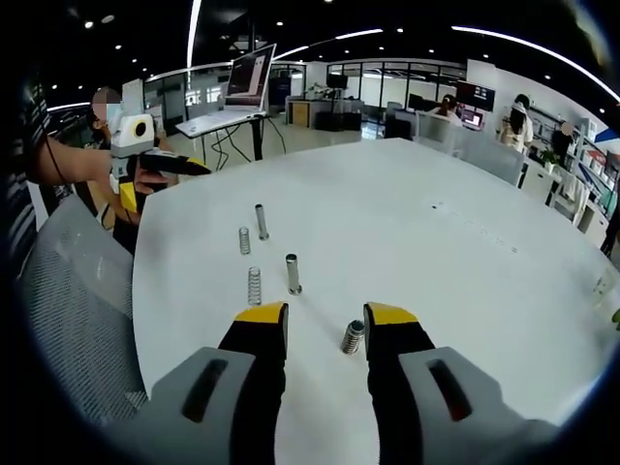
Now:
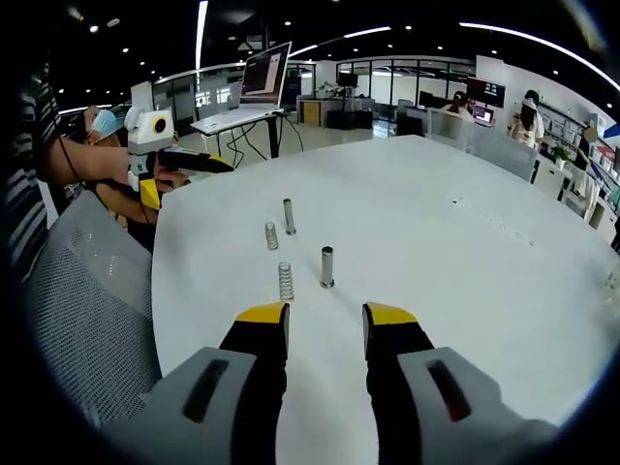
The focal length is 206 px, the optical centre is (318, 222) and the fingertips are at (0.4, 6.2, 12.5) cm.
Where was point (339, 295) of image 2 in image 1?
[308, 302]
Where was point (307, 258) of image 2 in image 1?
[278, 263]
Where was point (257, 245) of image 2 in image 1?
[231, 249]
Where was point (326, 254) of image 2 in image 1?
[290, 261]
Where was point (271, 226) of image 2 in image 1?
[245, 230]
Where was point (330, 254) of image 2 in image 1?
[295, 261]
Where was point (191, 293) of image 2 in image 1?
[171, 294]
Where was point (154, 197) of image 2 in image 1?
[132, 200]
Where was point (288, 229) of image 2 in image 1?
[261, 234]
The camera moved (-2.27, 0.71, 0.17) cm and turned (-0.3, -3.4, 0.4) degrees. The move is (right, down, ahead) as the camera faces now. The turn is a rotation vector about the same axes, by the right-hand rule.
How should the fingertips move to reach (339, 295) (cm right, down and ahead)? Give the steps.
Same point in image 1: (308, 302)
Lens distortion: too large to triangulate
Depth by eye: about 23.3 cm
Right of the camera: about 2.5 cm
Down from the camera: about 8.7 cm
From the fingertips = (right, down, depth) - fingertips = (2.5, 8.7, 23.3) - (0.4, 6.2, 12.5) = (2.1, 2.5, 10.8) cm
If I closed now, would that point be between the fingertips? no
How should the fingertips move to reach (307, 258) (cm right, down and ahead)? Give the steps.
Same point in image 1: (278, 263)
Lens distortion: small
Without the rotation = (278, 263) rotated by (0.3, 3.4, -0.4) degrees = (291, 262)
Parallax in x = 291 - 307 = -16 px
Pixels from centre = 291 - 318 = -27 px
Depth = (focal length * move right - pixels from centre * move ahead) / parallax = (206 * (-2.27) - (-27) * 0.17) / (-16) = (-467.62 - (-4.59)) / (-16) = -463.03 / (-16) = 28.9 cm
Right of the camera = (x - centre x) * depth / focal length = (307 - 318) * 28.9 / 206 = -1.5 cm
Down from the camera = (y - centre y) * depth / focal length = (258 - 222) * 28.9 / 206 = 5.1 cm
From the fingertips = (right, down, depth) - fingertips = (-1.5, 5.1, 28.9) - (0.4, 6.2, 12.5) = (-1.9, -1.1, 16.4) cm
If I closed now, would that point be between the fingertips? no
